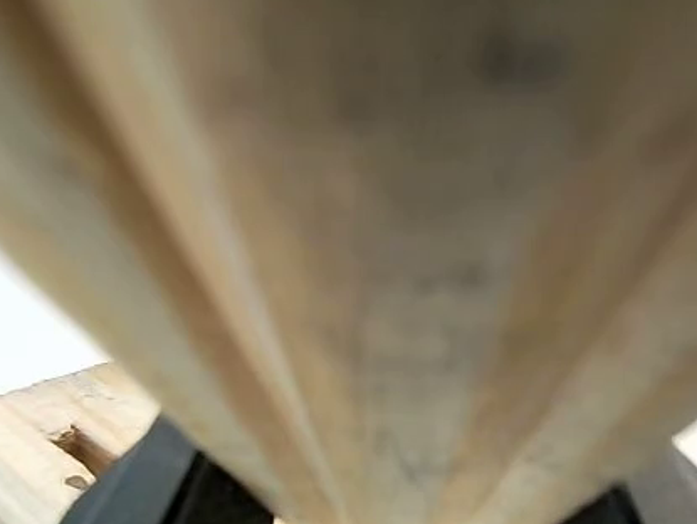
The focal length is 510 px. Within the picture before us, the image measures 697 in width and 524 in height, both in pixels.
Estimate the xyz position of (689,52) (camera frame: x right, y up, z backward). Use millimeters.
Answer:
(22, 14, -33)

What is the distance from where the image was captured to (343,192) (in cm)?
4.0

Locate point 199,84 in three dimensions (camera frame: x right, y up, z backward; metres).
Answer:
(-0.011, 0.013, -0.039)

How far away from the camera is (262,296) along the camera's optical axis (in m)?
0.048

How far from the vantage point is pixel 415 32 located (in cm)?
3.4

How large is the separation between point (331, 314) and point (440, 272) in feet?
0.037

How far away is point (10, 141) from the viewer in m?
0.041

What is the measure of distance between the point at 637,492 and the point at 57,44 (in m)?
0.069

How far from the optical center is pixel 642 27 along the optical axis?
0.032m

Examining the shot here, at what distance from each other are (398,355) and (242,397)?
20 mm

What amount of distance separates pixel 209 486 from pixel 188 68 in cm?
4.8

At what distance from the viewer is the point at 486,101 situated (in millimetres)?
35

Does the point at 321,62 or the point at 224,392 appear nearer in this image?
the point at 321,62

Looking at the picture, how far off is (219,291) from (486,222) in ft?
0.085

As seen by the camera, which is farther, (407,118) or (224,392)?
(224,392)

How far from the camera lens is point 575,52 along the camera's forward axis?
33mm

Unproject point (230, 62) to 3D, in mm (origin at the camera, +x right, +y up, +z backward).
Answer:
(-8, 14, -38)

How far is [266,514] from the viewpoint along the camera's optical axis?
78mm

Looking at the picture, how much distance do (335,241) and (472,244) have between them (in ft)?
0.038

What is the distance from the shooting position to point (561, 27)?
33mm
